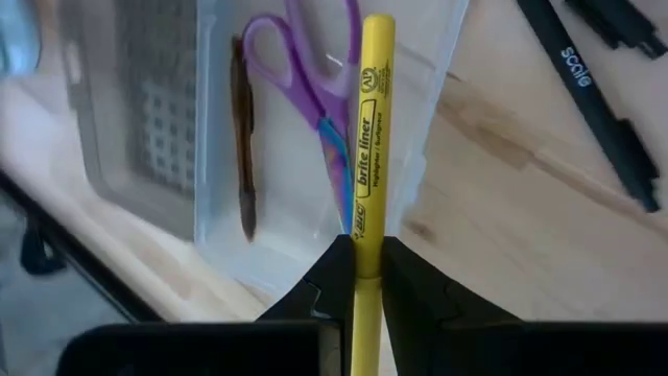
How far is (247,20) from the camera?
0.639 ft

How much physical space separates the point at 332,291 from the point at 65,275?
1.550 feet

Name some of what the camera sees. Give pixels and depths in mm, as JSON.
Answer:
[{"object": "scissors", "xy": [314, 94], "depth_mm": 188}, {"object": "black pen", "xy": [596, 99], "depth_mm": 141}, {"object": "yellow highlighter", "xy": [367, 146], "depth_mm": 93}, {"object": "dark pen", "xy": [243, 146], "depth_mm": 227}, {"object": "box", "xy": [428, 94], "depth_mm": 172}]

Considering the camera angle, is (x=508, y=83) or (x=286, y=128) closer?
(x=508, y=83)

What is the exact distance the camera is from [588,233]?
0.536 feet

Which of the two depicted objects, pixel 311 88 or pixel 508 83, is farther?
pixel 311 88

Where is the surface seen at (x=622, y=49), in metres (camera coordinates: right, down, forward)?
(0.117, -0.058, 0.137)

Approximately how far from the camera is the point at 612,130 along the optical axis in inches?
5.56

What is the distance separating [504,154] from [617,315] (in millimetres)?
100

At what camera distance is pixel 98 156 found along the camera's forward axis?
0.311 meters

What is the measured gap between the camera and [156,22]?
0.227m

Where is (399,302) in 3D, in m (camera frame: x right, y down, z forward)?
(0.015, 0.027, 0.083)

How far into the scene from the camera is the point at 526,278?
18.3 cm

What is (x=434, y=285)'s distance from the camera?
0.071 m

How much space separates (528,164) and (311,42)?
0.424ft

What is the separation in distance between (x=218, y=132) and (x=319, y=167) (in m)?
0.072

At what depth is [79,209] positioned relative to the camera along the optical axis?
1.216ft

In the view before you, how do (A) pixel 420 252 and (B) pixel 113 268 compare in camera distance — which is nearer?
(A) pixel 420 252
